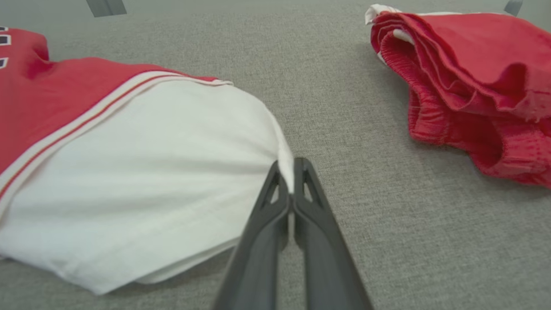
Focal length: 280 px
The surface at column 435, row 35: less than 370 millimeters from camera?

Yes

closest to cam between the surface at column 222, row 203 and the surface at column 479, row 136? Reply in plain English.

The surface at column 222, row 203 sits closer.

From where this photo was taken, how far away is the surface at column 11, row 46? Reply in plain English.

194 millimeters or so.

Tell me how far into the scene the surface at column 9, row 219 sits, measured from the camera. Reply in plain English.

Around 125 millimeters.

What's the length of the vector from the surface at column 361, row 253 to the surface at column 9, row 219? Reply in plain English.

It comes to 160 millimeters.

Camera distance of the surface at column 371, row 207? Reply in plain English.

Maybe 144 millimeters.

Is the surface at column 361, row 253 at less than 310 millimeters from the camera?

Yes

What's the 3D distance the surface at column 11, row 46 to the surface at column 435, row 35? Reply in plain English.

283 millimeters

